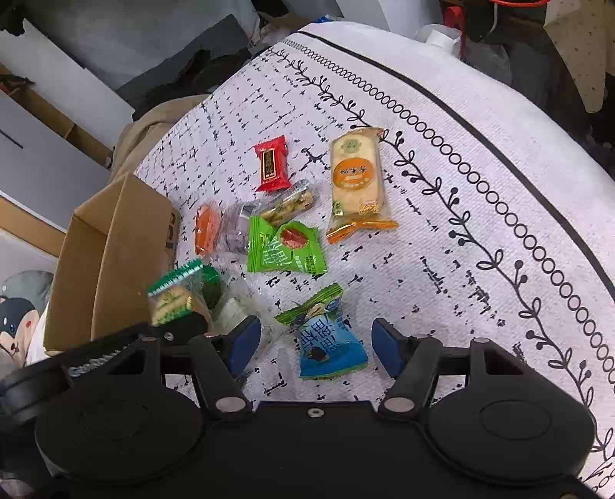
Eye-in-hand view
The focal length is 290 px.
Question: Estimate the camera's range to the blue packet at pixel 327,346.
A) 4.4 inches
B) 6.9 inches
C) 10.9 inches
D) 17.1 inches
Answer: B

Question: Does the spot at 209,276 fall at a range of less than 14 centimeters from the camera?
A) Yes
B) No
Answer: B

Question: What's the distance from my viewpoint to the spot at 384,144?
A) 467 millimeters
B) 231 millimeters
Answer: B

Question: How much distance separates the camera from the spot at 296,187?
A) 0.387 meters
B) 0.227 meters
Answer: B

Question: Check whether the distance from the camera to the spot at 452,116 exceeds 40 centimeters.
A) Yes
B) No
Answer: B

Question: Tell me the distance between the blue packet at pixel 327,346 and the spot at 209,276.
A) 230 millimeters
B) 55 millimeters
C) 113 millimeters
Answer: C

